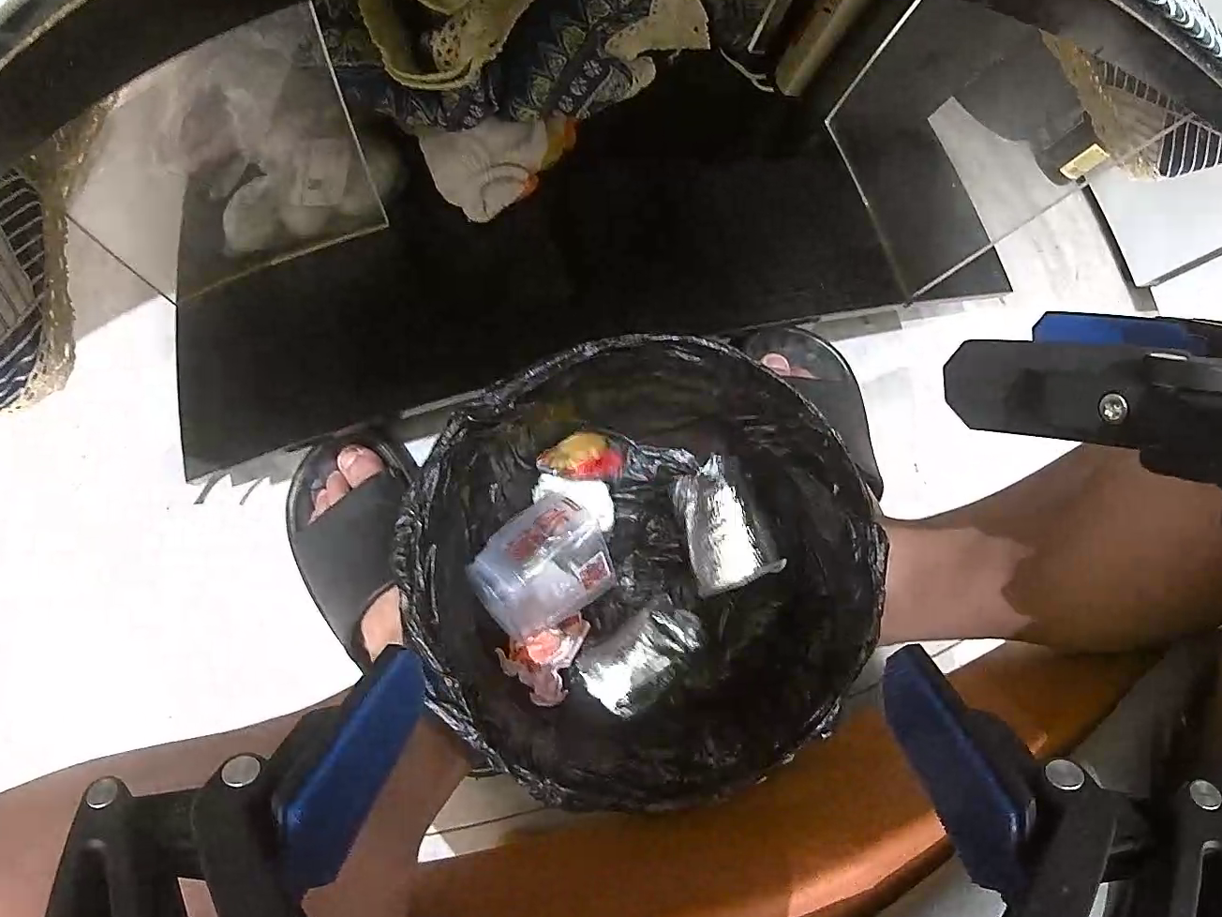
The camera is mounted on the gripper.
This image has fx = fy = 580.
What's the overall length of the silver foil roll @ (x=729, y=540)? I make the silver foil roll @ (x=729, y=540) about 0.083 m.
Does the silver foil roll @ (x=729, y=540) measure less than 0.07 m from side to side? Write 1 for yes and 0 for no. 1
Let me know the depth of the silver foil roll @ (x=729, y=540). 0.384 m.
